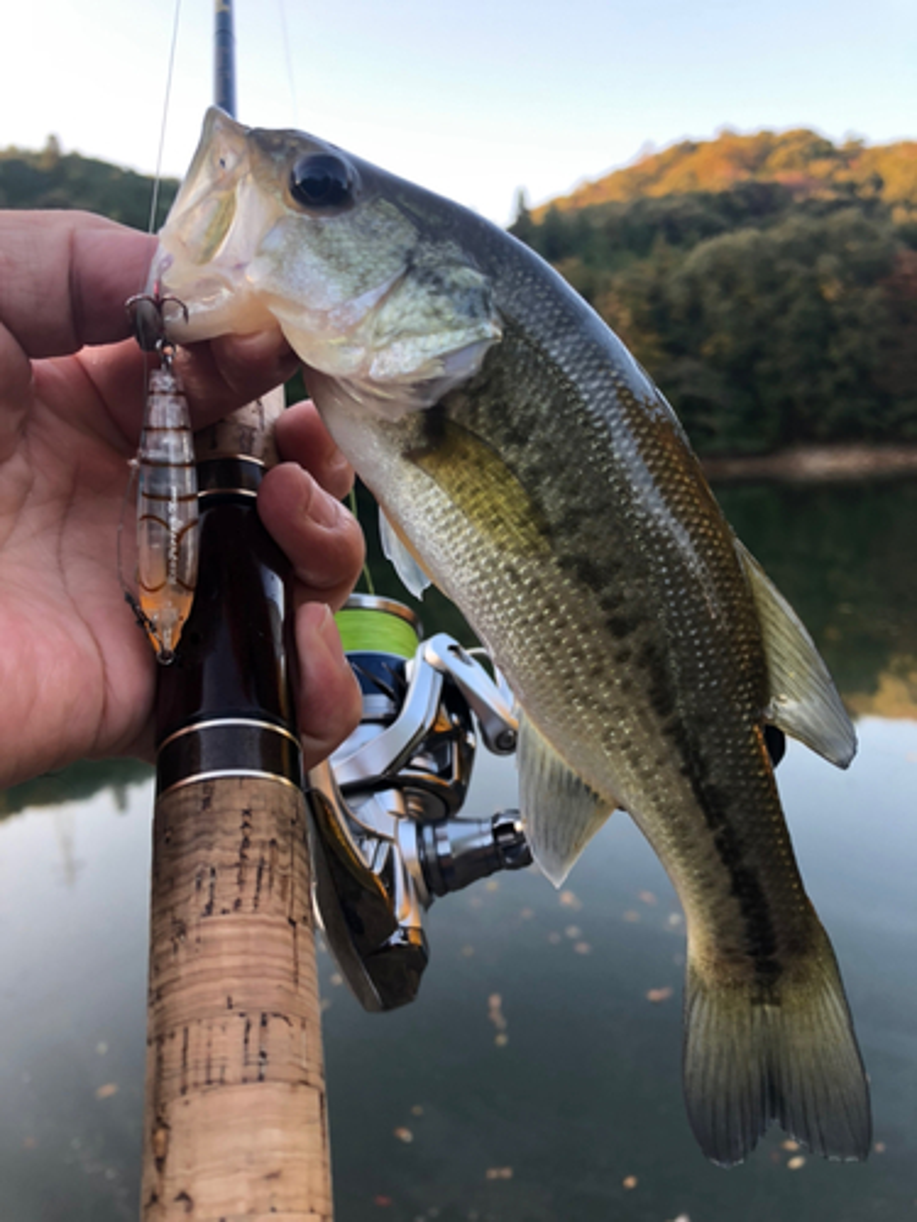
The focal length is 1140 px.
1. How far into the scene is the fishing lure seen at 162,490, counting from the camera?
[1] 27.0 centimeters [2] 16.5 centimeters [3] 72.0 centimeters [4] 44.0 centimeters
[2]
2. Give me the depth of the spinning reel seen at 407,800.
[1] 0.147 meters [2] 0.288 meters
[2]
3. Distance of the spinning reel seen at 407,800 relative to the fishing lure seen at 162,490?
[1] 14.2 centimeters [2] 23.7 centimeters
[1]
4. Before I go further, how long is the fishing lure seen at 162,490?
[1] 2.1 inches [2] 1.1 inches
[1]
